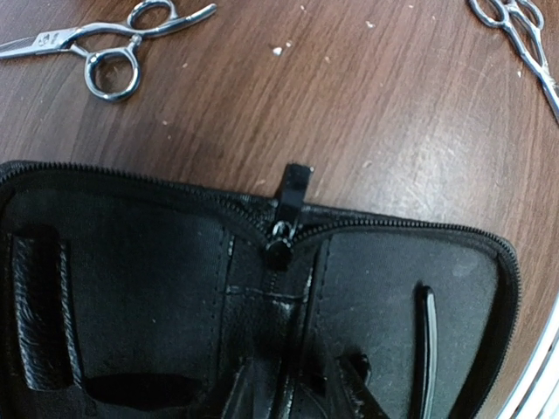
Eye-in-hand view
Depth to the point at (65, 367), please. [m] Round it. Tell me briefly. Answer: Relative to the camera, the point at (65, 367) sits at a depth of 0.07 metres.
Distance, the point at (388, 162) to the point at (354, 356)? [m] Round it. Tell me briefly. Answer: The real-world distance between the point at (388, 162) and the point at (354, 356) is approximately 0.08 metres.
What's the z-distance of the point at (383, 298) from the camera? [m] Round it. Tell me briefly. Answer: The point at (383, 298) has a depth from the camera of 0.10 metres.
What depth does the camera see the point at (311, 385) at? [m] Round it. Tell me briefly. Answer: The estimated depth of the point at (311, 385) from the camera is 0.10 metres.
